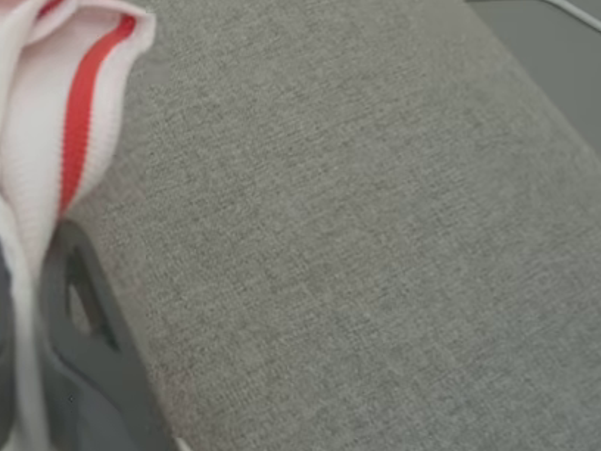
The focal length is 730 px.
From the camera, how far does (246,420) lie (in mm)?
172

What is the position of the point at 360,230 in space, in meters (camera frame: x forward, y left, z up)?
(0.201, -0.014, -0.001)

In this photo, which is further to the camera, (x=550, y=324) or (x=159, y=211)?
(x=550, y=324)

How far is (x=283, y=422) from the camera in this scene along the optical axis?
175 millimetres

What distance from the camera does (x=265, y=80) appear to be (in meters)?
0.213

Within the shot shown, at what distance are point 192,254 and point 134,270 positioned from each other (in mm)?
15

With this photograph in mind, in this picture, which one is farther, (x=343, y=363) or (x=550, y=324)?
(x=550, y=324)

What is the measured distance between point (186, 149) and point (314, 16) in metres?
0.063

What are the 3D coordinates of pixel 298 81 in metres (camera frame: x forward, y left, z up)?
(0.216, 0.000, 0.041)

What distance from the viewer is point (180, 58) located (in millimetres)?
207

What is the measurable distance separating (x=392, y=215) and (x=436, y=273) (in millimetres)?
17

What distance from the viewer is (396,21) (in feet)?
0.767

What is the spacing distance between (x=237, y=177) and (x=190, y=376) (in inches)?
2.14

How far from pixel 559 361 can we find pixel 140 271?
0.102 meters

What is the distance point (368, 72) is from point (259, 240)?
6.5 centimetres

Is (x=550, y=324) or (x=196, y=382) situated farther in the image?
(x=550, y=324)

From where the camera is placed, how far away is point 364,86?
0.221m

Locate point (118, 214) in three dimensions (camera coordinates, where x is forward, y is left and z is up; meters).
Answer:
(0.182, 0.045, 0.002)

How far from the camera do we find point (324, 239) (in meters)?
0.197

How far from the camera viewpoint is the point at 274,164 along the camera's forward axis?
0.202 metres

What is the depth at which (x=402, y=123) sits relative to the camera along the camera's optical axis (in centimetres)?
21.9
